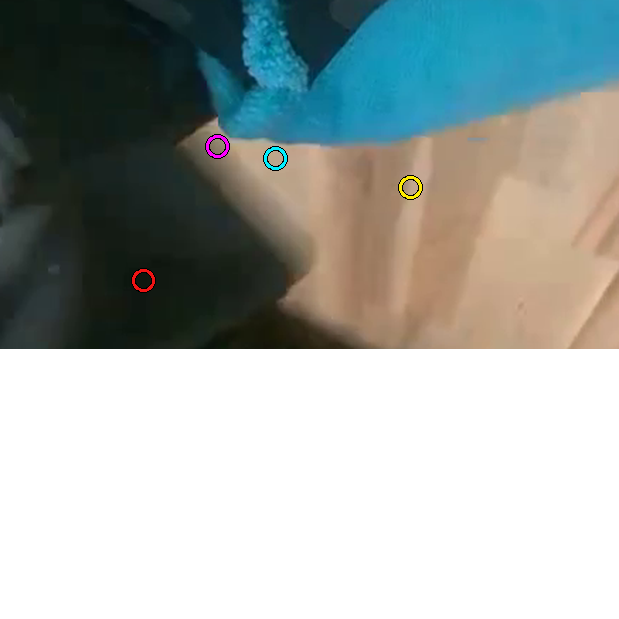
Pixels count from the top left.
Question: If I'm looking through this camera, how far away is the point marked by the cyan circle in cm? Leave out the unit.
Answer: 42.1

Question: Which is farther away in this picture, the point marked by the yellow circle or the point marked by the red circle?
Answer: point marked by the yellow circle

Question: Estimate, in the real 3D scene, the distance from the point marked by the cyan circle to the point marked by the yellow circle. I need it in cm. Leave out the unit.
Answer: 13.3

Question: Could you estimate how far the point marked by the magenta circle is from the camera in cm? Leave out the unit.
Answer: 46.6

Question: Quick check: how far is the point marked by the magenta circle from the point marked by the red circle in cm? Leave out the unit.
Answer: 37.2

